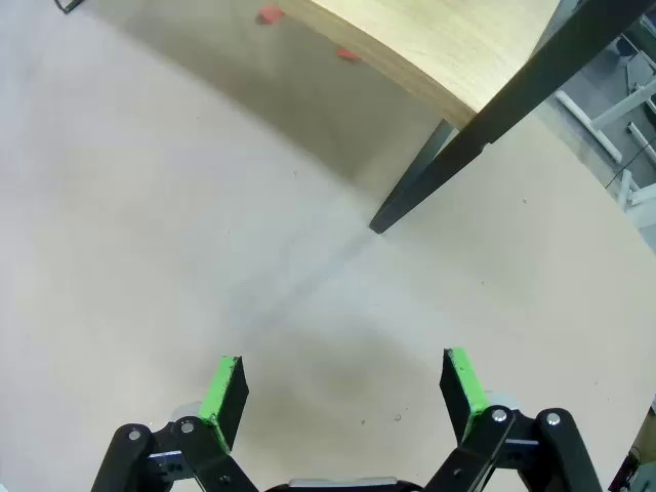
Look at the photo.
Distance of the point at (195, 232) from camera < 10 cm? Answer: no
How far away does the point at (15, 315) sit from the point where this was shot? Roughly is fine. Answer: ~22 cm
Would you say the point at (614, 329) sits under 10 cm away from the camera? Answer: no
